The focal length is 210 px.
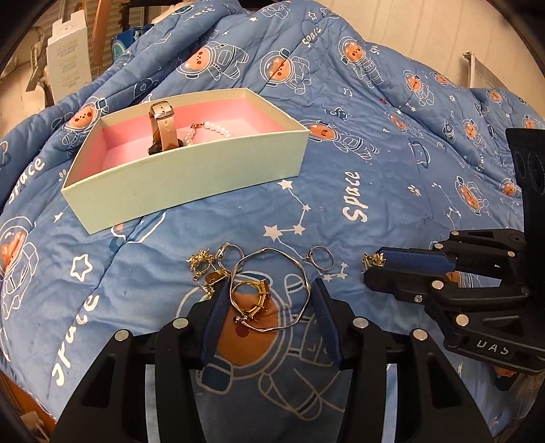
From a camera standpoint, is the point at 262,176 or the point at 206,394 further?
the point at 262,176

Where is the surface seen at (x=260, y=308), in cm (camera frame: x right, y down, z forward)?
(-0.6, 4.5, 11.3)

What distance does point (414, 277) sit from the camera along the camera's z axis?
0.320ft

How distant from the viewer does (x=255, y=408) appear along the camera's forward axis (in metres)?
0.074

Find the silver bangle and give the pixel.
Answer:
(273, 293)

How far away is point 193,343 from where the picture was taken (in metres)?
0.068

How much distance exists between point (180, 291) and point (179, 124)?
0.732ft

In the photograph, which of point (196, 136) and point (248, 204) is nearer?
point (248, 204)

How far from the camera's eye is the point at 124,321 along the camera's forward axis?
0.299 feet

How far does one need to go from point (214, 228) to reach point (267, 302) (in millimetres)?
64

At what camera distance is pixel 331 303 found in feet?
0.306

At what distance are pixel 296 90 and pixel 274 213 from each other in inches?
11.59

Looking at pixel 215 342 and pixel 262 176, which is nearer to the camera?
pixel 215 342

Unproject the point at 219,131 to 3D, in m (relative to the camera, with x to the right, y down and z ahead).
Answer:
(-0.065, -0.121, 0.233)

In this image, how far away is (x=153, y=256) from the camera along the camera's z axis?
0.405ft

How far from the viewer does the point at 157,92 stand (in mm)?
237

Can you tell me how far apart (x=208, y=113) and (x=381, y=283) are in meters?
0.274

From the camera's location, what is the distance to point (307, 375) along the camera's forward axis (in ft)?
0.290
